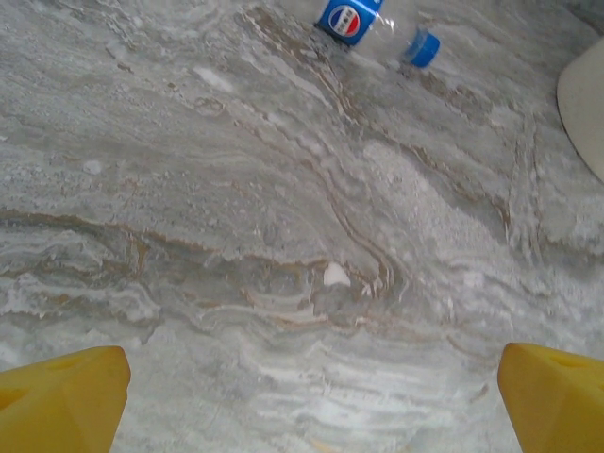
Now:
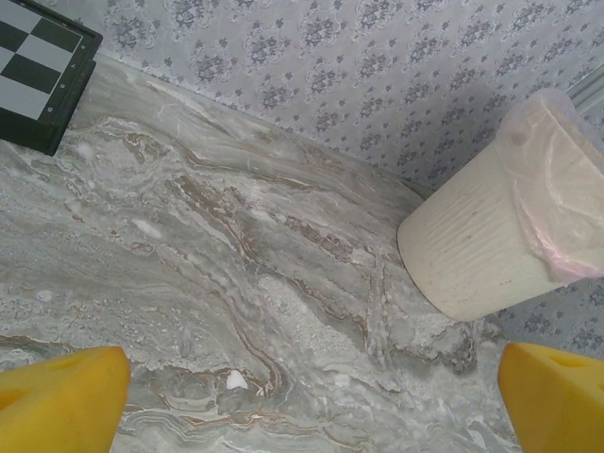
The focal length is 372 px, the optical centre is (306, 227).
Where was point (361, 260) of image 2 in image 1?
[504, 122]
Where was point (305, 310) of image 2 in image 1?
[425, 187]
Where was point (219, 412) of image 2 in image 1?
[315, 313]
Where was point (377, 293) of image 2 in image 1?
[525, 166]
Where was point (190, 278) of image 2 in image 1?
[272, 145]
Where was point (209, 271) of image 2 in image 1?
[297, 135]
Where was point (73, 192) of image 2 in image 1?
[115, 33]
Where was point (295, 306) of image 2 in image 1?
[413, 182]
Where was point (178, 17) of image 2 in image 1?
out of view
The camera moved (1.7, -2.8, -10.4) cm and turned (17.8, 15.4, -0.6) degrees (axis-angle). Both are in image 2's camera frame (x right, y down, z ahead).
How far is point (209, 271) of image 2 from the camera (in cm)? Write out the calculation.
Match in image 1: (297, 135)
Lens distortion: small
With the camera's turn undone = (297, 135) rotated by (-17.8, -15.4, 0.6) degrees = (195, 251)
Shift in y = 251 - 271 = -20 px
Pixels from centre = 251 - 227 = 24 px
Depth = (focal length · move down - pixels from centre · move ahead) / shift = (372 · (-2.8) - 24 · (-10.4)) / (-20) = (-1041.6 - (-249.6)) / (-20) = -792 / (-20) = 39.6 cm
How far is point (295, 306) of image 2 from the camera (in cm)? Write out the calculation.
Match in image 1: (413, 182)
Lens distortion: small
With the camera's turn undone = (413, 182) rotated by (-17.8, -15.4, 0.6) degrees = (310, 299)
Shift in x = 310 - 295 = 15 px
Pixels from centre = 310 - 306 = 4 px
Depth = (focal length · move right - pixels from centre · move ahead) / shift = (372 · 1.7 - 4 · (-10.4)) / 15 = (632.4 - (-41.6)) / 15 = 674 / 15 = 44.9 cm
